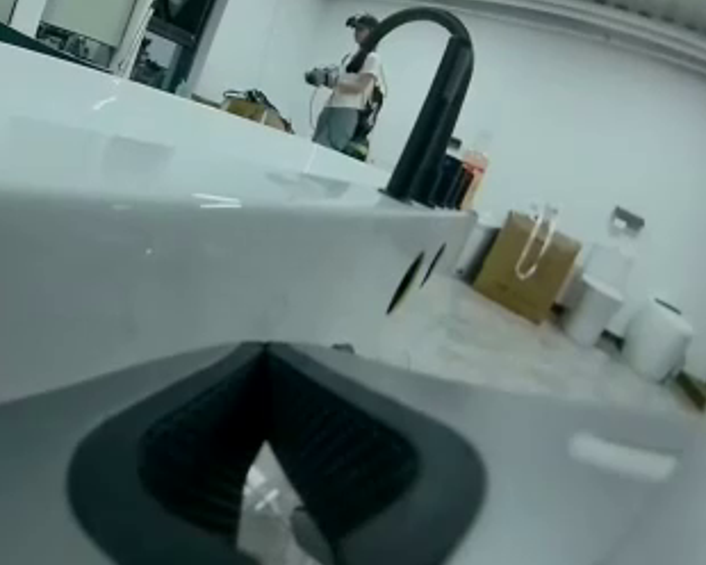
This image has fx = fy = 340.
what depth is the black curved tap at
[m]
0.34 meters
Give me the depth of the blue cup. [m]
not in view
